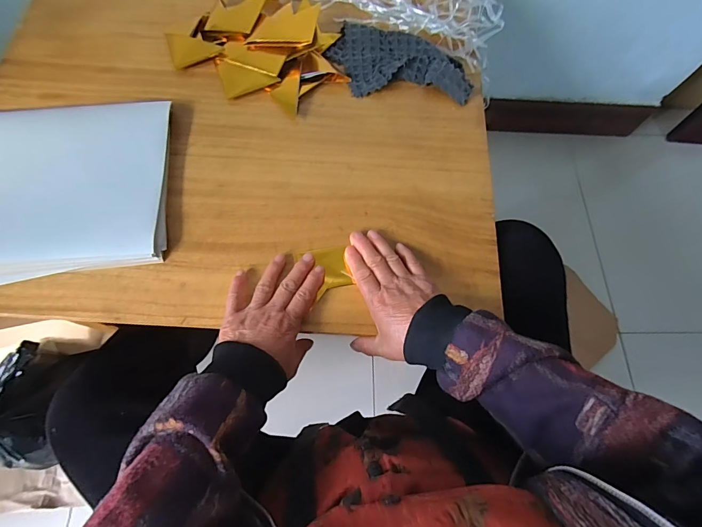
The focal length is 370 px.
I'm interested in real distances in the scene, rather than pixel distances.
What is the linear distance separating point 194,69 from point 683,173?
1360 mm

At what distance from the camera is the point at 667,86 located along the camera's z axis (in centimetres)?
91.2

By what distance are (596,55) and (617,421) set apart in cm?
94.4

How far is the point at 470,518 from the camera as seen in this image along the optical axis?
20.5 cm

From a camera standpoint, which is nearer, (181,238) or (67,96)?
(181,238)

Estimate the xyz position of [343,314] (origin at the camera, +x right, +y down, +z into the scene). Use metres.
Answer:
(-0.008, 0.056, 0.408)

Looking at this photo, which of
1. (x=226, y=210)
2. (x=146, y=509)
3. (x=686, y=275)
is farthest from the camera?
(x=686, y=275)

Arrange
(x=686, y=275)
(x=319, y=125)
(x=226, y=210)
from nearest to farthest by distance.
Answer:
(x=226, y=210)
(x=319, y=125)
(x=686, y=275)

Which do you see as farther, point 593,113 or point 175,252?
point 593,113

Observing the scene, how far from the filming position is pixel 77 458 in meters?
0.42

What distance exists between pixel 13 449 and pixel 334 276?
66.3cm

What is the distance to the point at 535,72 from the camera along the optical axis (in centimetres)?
95.2

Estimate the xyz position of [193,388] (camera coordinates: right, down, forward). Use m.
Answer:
(-0.127, 0.101, 0.301)

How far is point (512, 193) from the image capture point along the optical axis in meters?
1.18

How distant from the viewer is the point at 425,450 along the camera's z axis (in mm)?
336

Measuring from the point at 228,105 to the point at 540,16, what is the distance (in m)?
0.81

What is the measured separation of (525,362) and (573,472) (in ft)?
0.30

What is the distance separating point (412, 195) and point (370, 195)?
52 millimetres

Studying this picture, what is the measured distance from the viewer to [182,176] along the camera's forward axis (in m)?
0.46

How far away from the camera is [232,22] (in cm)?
53.0

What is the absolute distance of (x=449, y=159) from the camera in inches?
19.10

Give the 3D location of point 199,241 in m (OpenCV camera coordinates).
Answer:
(-0.177, -0.025, 0.433)

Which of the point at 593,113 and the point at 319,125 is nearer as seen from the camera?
the point at 319,125
